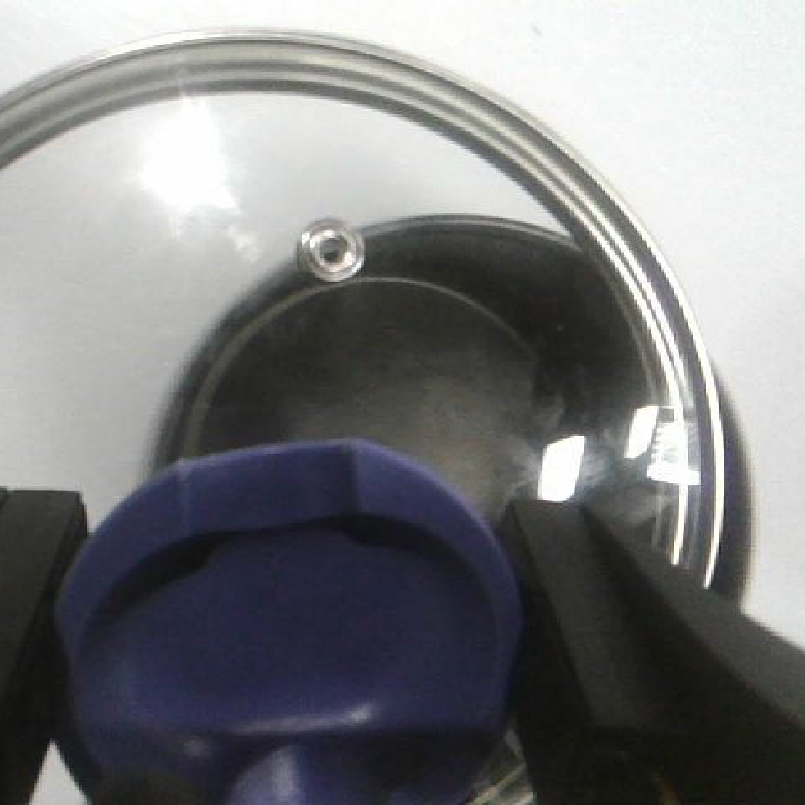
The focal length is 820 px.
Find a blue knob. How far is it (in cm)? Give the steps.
Position in the image: (290, 619)
Edge pixels: (57, 623), (519, 623)
Size in pixels = 519 - 57 = 462 px
Actual size ~ 5.2 cm
Distance from the camera = focal length * actual size / size in pixels = 820 * 5.2 / 462 = 9.2 cm
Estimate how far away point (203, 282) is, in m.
0.29
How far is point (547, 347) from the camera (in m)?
0.27
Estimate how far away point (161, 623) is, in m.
0.09
